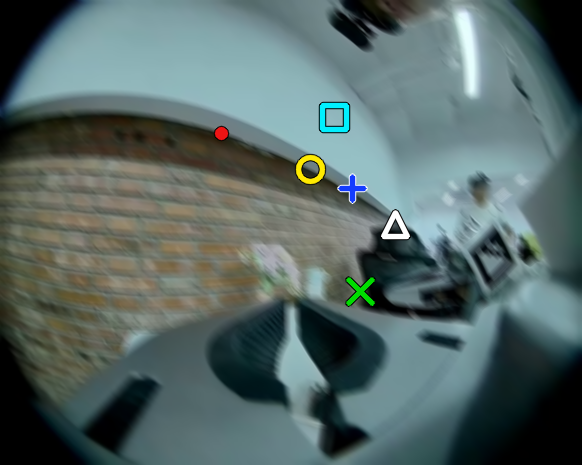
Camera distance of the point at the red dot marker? 422 millimetres
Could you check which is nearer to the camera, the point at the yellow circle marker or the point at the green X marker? The point at the yellow circle marker
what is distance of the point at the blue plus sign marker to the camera 843 millimetres
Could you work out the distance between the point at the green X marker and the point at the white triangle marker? 1653 millimetres
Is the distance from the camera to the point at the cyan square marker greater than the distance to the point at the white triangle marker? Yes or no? No
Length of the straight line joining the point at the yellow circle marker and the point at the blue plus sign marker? 364 millimetres
